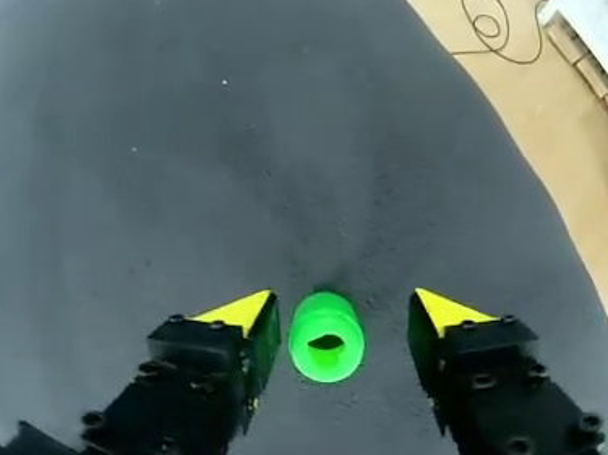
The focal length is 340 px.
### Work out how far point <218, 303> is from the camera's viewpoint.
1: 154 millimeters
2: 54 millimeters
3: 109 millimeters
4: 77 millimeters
1

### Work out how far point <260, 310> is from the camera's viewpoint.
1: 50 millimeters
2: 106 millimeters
2

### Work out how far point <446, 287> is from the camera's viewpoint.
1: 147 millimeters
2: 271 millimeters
1

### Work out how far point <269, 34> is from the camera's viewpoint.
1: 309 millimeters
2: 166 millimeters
2

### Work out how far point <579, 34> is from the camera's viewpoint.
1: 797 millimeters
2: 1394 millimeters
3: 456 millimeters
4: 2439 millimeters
1

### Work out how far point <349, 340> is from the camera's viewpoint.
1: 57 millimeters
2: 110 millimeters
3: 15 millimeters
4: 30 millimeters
2

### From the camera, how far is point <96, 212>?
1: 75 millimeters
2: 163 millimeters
2

